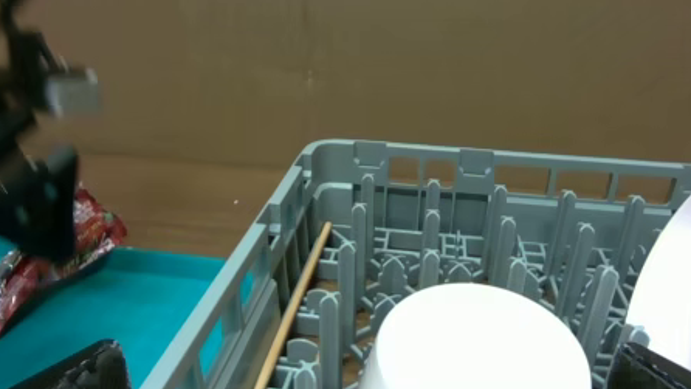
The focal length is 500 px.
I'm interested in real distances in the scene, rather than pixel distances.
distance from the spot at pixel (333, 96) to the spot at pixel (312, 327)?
31.7 cm
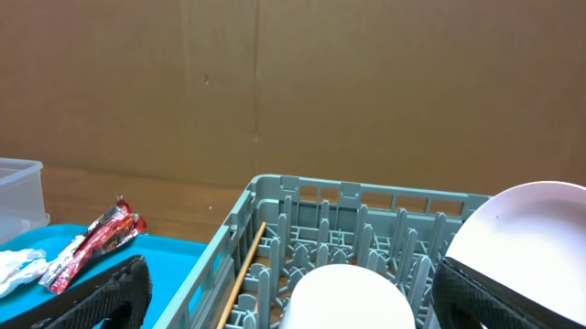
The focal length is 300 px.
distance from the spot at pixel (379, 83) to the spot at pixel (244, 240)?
37.3 cm
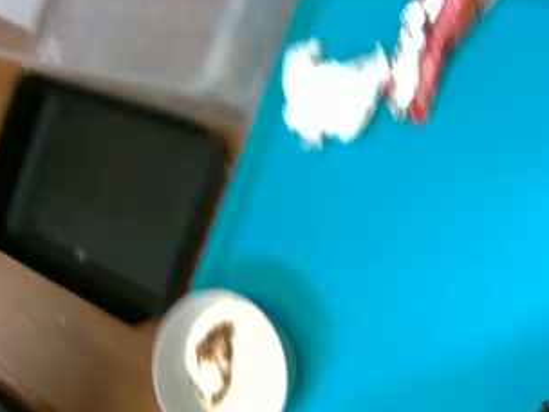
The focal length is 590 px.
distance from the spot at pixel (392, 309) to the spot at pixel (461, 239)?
7.1 cm
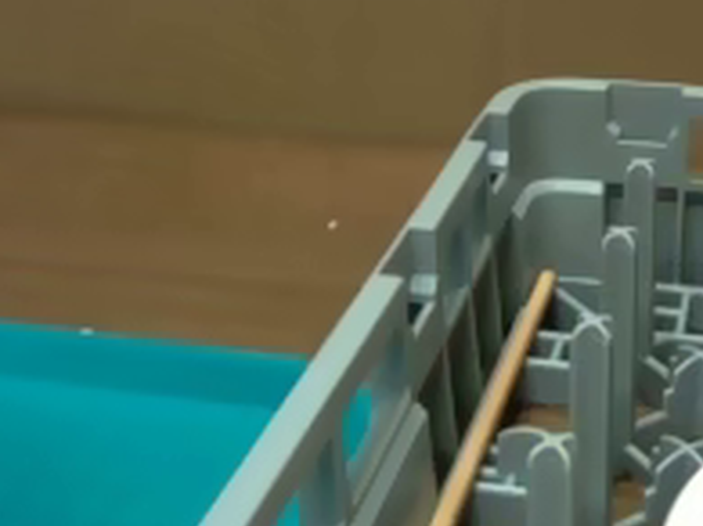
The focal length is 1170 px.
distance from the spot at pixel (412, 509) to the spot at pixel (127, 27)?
43.0 cm
